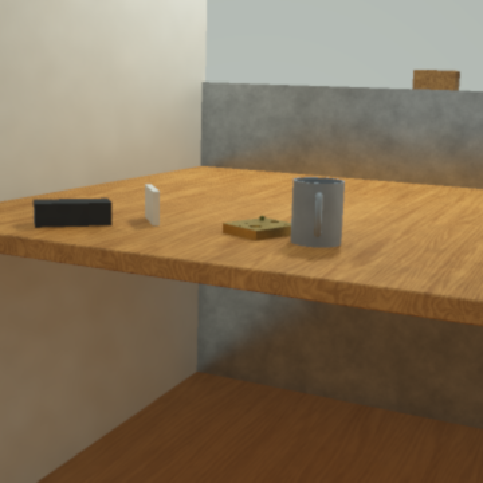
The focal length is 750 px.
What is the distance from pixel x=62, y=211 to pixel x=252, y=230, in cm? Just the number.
30.4
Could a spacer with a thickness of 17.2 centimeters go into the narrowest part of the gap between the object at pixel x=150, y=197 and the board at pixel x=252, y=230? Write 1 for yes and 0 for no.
0
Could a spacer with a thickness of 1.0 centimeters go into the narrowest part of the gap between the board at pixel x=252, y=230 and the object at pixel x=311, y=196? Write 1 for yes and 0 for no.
1
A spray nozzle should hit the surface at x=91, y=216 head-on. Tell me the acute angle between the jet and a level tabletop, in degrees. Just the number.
0
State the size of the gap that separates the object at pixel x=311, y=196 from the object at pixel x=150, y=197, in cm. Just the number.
22.5
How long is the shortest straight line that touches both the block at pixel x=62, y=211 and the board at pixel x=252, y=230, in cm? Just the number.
18.1
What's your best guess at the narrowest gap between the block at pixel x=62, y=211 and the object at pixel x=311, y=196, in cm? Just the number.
29.2
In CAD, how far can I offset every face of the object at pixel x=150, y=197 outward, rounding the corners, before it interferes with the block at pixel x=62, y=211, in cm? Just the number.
6.4
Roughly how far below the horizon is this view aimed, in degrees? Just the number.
12
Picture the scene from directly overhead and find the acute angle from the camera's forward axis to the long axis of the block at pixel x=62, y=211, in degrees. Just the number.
72
